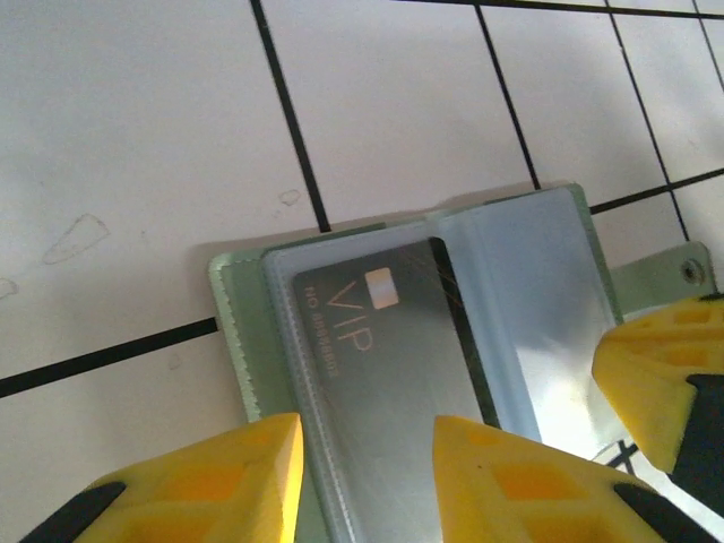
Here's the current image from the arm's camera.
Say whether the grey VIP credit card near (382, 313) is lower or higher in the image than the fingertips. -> higher
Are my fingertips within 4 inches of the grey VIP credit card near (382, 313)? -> yes
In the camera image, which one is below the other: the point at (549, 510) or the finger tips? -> the point at (549, 510)
